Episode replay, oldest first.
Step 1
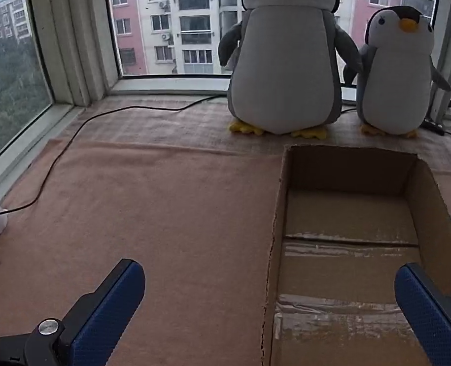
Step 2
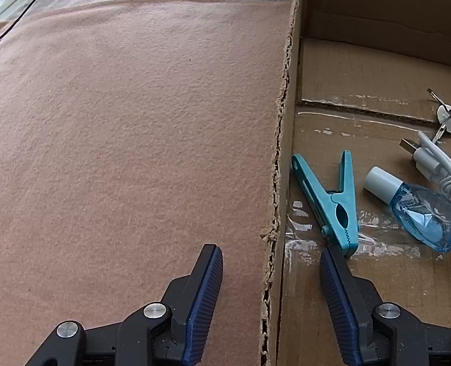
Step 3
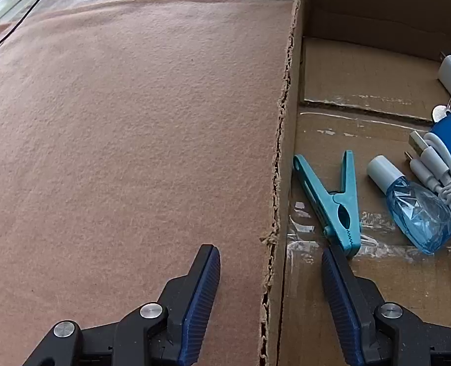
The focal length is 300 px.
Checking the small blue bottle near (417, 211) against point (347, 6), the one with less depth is the small blue bottle near (417, 211).
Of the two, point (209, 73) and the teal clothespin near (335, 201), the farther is point (209, 73).
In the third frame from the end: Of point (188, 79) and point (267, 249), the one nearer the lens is point (267, 249).
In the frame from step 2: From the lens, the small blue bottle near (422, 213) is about 11.8 centimetres away.
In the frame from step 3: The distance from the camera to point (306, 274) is 12.3 centimetres.
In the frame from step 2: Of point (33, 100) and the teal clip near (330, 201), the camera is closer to the teal clip near (330, 201).
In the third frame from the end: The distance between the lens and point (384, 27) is 35.2 centimetres.
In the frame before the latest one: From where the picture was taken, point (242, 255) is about 13.5 centimetres away.
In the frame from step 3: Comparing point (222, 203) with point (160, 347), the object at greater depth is point (222, 203).
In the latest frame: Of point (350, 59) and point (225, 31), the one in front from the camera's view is point (350, 59).
